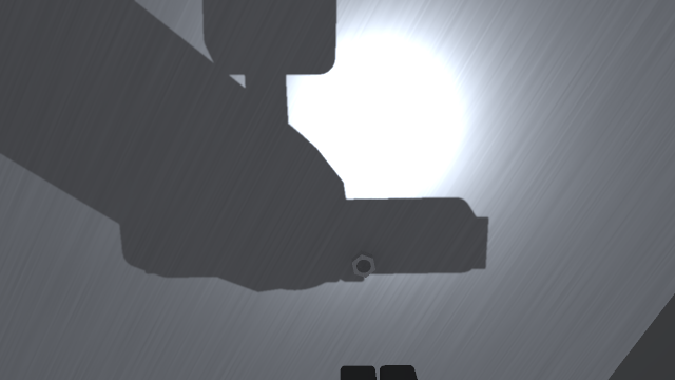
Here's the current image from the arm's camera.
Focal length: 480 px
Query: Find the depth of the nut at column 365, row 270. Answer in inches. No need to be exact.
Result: 8in
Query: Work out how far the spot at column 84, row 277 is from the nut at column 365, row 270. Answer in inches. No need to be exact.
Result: 5in
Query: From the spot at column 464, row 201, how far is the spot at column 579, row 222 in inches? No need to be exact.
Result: 2in
